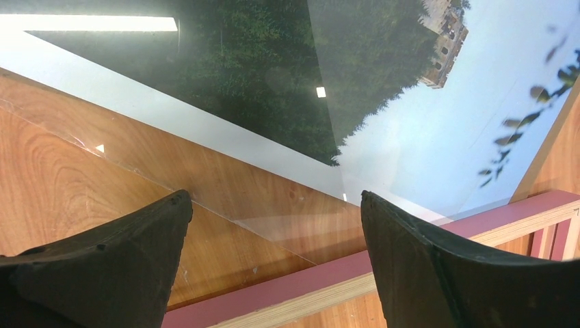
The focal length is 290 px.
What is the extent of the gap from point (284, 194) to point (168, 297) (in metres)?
0.077

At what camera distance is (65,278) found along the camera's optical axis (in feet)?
0.215

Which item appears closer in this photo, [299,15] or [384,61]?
[299,15]

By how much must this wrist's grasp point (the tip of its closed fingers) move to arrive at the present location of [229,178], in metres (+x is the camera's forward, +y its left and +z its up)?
(0.007, 0.025, 0.010)

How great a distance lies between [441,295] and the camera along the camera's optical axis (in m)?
0.071

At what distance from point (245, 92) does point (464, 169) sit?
0.540ft

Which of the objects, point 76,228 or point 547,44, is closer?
point 76,228

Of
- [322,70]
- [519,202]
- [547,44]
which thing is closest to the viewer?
[322,70]

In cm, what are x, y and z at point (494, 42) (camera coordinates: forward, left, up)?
(18.9, -13.5, 7.8)

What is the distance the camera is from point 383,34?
0.530 ft

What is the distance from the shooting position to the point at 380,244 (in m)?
0.119

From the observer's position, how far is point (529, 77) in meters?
0.207

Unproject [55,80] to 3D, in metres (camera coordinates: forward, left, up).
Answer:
(0.119, 0.095, 0.034)

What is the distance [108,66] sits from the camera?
124 millimetres

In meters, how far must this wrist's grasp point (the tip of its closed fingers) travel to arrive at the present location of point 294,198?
0.025

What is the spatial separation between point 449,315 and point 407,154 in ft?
0.434

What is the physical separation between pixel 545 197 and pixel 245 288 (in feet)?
0.812

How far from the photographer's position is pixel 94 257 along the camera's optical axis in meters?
0.075

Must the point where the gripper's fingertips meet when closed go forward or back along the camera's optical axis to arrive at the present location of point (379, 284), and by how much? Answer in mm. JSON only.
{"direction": "back", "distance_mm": 29}

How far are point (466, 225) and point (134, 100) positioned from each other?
0.227m

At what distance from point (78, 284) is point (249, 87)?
0.105 meters

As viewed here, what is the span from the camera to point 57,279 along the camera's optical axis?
0.063 meters

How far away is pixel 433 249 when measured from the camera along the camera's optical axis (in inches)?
2.97

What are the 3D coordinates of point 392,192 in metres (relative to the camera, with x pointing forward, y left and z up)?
(0.191, -0.069, -0.020)

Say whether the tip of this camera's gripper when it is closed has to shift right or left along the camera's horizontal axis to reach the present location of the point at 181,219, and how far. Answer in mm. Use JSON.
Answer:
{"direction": "left", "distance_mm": 42}

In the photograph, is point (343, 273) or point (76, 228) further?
point (343, 273)

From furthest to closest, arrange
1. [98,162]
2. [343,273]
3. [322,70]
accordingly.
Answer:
[343,273], [322,70], [98,162]
